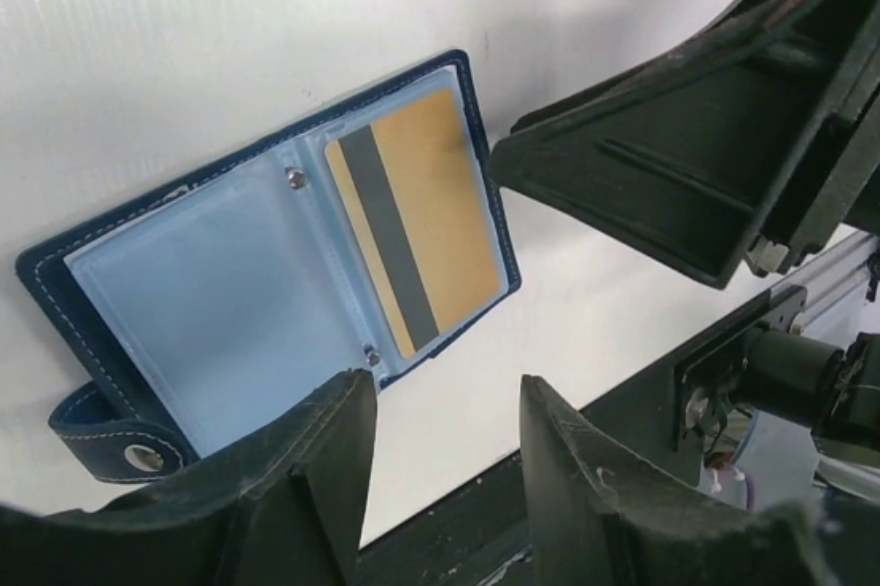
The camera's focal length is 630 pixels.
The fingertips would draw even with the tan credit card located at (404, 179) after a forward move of 9 cm.
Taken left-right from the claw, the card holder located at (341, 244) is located 4 cm left.
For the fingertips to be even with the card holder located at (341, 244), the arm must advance 7 cm.
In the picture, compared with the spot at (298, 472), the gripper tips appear higher.
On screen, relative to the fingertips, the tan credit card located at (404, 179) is higher.
